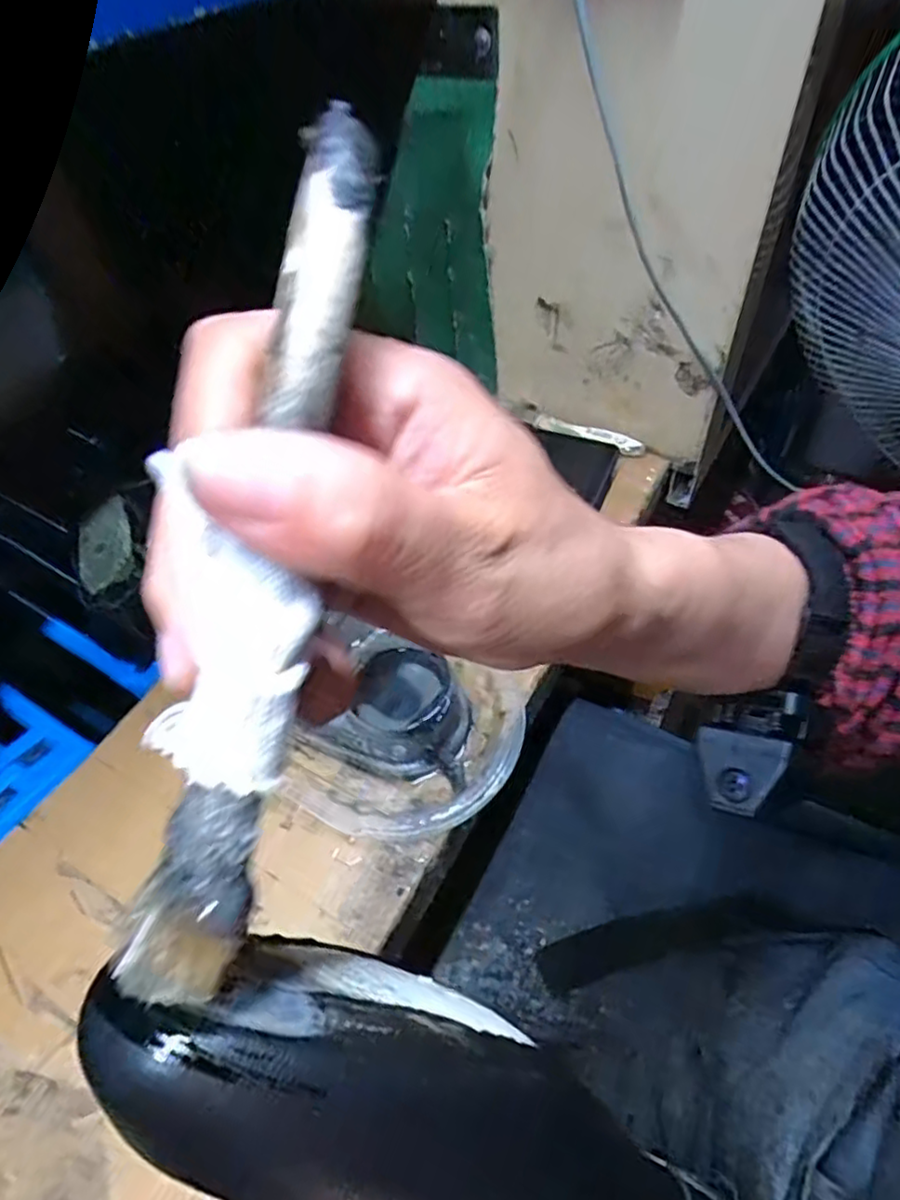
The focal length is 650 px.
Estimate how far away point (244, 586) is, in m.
0.104
